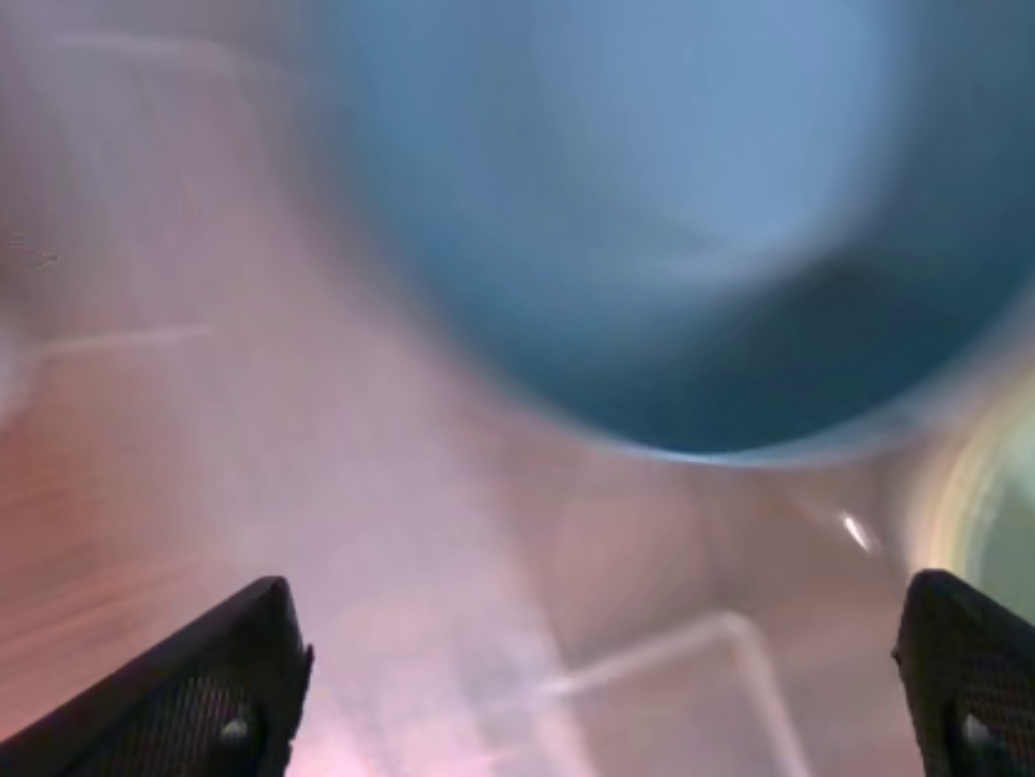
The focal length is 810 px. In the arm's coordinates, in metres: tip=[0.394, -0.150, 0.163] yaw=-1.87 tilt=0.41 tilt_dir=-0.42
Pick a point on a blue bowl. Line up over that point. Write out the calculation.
Blue bowl: at (733, 107)
Spot straight below the gripper: (579, 410)
Gap right in the picture ≈ 0.045 m
Gap up in the picture ≈ 0.095 m
Picture right, in the arm's axes = (cos(yaw), sin(yaw)) = (cos(-1.87), sin(-1.87)) = (-0.295, -0.956)
Picture up, in the arm's axes = (-sin(yaw), cos(yaw)) = (0.956, -0.295)
Move = gap right · picture right + gap up · picture up = 0.045 · (-0.295, -0.956) + 0.095 · (0.956, -0.295) = (0.078, -0.071) m
Goal = tip + move = (0.394, -0.150) + (0.078, -0.071) = (0.472, -0.221) m
Distance to move = √(0.078² + (-0.071)²) = 0.105 m
Lined up before the move (within 0.02 m)? 0.105 ≥ 0.02, so no
